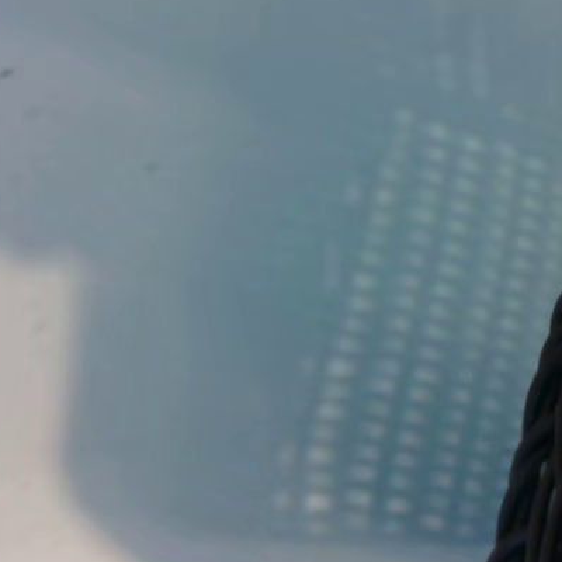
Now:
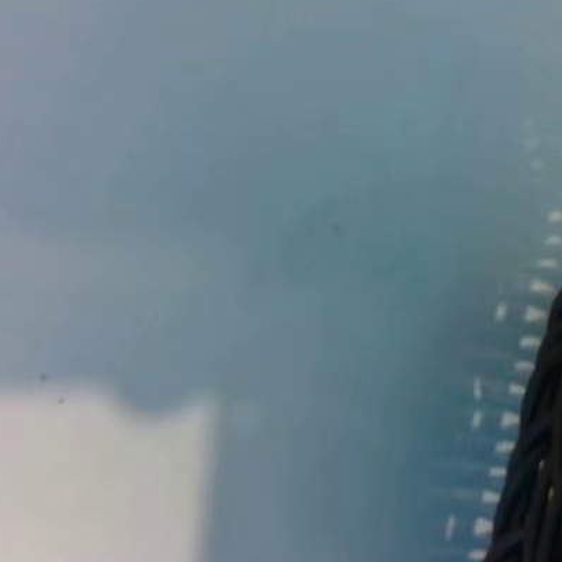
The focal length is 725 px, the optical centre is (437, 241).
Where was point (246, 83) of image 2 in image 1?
out of view
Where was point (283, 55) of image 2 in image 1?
out of view
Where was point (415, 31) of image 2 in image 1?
out of view
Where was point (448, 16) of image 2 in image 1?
out of view
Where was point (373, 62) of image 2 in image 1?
out of view
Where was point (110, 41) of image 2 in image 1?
out of view
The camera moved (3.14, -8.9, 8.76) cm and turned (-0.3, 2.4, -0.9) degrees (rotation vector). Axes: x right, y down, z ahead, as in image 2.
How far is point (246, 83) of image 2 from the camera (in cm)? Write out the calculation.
Same point in image 1: out of view, so can't triangulate
Estimated depth ≈ 17.9 cm
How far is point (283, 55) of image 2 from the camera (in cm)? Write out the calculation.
Same point in image 1: out of view, so can't triangulate
Estimated depth ≈ 18.6 cm
